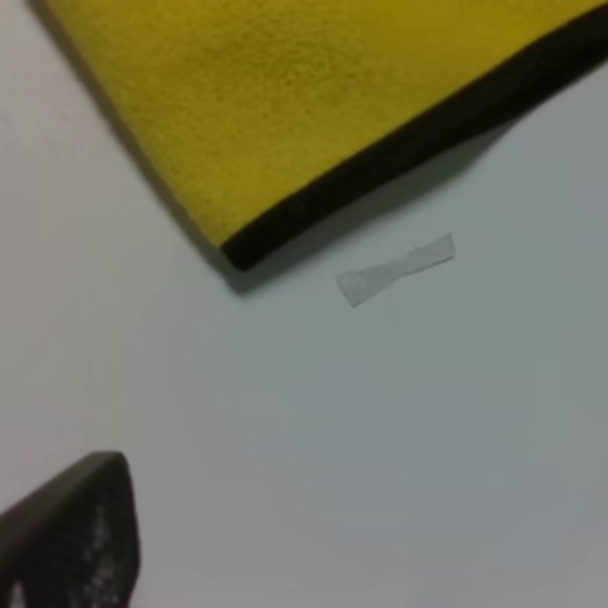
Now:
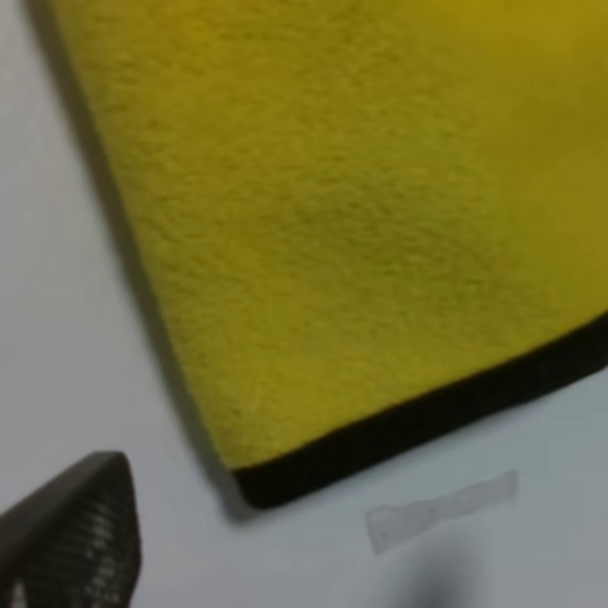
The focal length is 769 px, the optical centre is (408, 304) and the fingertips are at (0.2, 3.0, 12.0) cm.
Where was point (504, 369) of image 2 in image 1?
[394, 136]
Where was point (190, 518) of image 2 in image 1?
[205, 296]
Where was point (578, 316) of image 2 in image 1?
[443, 87]
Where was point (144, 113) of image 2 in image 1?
[88, 7]
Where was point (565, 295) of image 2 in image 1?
[426, 72]
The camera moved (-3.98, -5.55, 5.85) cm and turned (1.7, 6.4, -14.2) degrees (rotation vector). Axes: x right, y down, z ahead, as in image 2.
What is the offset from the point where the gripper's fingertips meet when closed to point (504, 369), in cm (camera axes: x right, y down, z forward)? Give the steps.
In image 1: (394, 136)
Lens distortion: small
Corrected for the turn = (394, 136) rotated by (-1.7, -6.4, 14.2) degrees = (348, 150)
Disparity in y = 150 − 369 = -219 px
Pixels from centre = 150 − 304 = -154 px
Depth = (focal length × move down − pixels from centre × move ahead) ÷ disparity = (769 × (-5.55) − (-154) × 5.85) ÷ (-219) = (-4267.95 − (-900.9)) ÷ (-219) = -3367.05 ÷ (-219) = 15.4 cm
Right of the camera = (x − centre x) × depth ÷ focal length = (504 − 408) × 15.4 ÷ 769 = 1.9 cm
Down from the camera = (y − centre y) × depth ÷ focal length = (369 − 304) × 15.4 ÷ 769 = 1.3 cm
Offset = (right, down, depth) − fingertips = (1.9, 1.3, 15.4) − (0.2, 3.0, 12.0) = (1.7, -1.7, 3.4) cm
Between the fingers? no
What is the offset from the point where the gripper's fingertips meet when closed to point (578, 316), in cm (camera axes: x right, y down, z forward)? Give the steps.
In image 1: (443, 87)
Lens distortion: small
Corrected for the turn = (443, 87) rotated by (-1.7, -6.4, 14.2) degrees = (407, 116)
Disparity in y = 116 − 316 = -200 px
Pixels from centre = 116 − 304 = -188 px
Depth = (focal length × move down − pixels from centre × move ahead) ÷ disparity = (769 × (-5.55) − (-188) × 5.85) ÷ (-200) = (-4267.95 − (-1099.8)) ÷ (-200) = -3168.15 ÷ (-200) = 15.8 cm
Right of the camera = (x − centre x) × depth ÷ focal length = (578 − 408) × 15.8 ÷ 769 = 3.5 cm
Down from the camera = (y − centre y) × depth ÷ focal length = (316 − 304) × 15.8 ÷ 769 = 0.2 cm
Offset = (right, down, depth) − fingertips = (3.5, 0.2, 15.8) − (0.2, 3.0, 12.0) = (3.3, -2.8, 3.8) cm
Between the fingers? no
